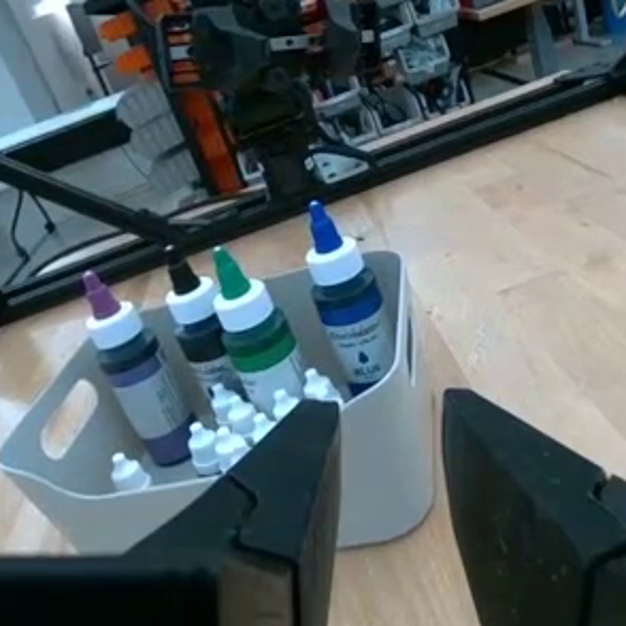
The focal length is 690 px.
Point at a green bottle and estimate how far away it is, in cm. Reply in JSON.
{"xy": [258, 339], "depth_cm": 33.2}
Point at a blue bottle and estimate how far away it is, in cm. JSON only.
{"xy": [348, 297], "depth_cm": 33.6}
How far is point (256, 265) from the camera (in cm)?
64.4
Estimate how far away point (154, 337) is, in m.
0.370
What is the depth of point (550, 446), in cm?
8.4
